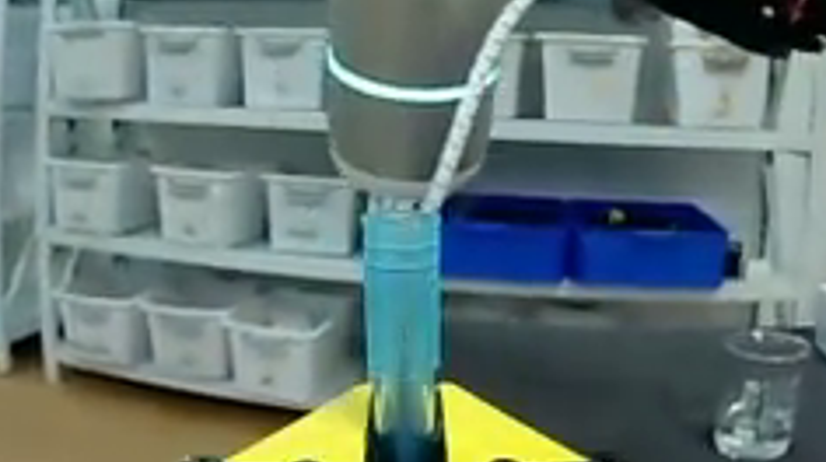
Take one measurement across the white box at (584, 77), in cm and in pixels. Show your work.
Real size ≈ 25.5 cm
Endpoints: (544, 77), (638, 77)
Apparent size = 638 - 544 = 94 px
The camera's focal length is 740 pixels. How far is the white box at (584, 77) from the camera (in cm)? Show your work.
Distance = focal length × real size / apparent size = 740 × 25.5 / 94 = 200.7 cm
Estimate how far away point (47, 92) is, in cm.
217.1
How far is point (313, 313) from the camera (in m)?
2.193
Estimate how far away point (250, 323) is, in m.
2.081
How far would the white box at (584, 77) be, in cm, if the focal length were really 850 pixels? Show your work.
Distance = focal length × real size / apparent size = 850 × 25.5 / 94 = 230.6 cm
